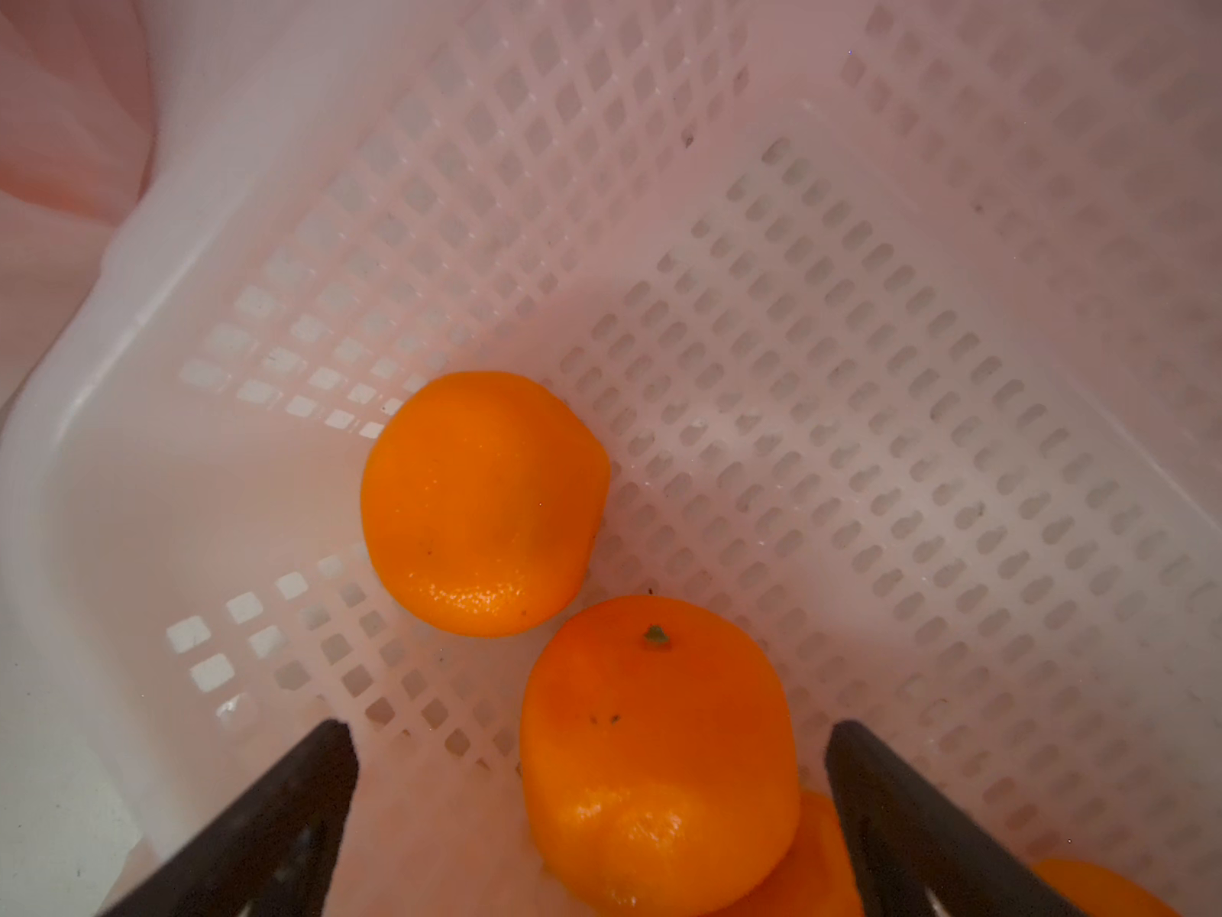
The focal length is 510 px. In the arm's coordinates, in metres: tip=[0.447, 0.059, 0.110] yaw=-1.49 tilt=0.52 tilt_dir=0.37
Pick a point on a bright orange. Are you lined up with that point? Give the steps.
Bright orange: pixel (656, 755)
Spot straight below the gripper: (609, 689)
Offset right in the image ~ 0.011 m
Offset up in the image ~ -0.011 m
Image right, in the arm's axes = (cos(yaw), sin(yaw)) = (cos(-1.49), sin(-1.49)) = (0.081, -0.997)
Image up, in the arm's axes = (-sin(yaw), cos(yaw)) = (0.997, 0.081)
Move = offset right * image right + offset up * image up = 0.011 * (0.081, -0.997) + (-0.011) * (0.997, 0.081) = (-0.010, -0.012) m
Target = tip + move = (0.447, 0.059) + (-0.010, -0.012) = (0.437, 0.047) m
Distance to move = sqrt((-0.010)**2 + (-0.012)**2) = 0.016 m
Lined up (within 0.02 m)? 0.016 < 0.02, so yes
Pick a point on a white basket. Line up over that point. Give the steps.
White basket: pixel (911, 396)
Spot straight below the gripper: (609, 689)
Offset right in the image ~ 0.092 m
Offset up in the image ~ 0.073 m
Image right, in the arm's axes = (cos(yaw), sin(yaw)) = (cos(-1.49), sin(-1.49)) = (0.081, -0.997)
Image up, in the arm's axes = (-sin(yaw), cos(yaw)) = (0.997, 0.081)
Move = offset right * image right + offset up * image up = 0.092 * (0.081, -0.997) + 0.073 * (0.997, 0.081) = (0.080, -0.086) m
Target = tip + move = (0.447, 0.059) + (0.080, -0.086) = (0.527, -0.027) m
Distance to move = sqrt(0.080**2 + (-0.086)**2) = 0.117 m
Already lined up (within 0.02 m)? 0.117 >= 0.02, so no
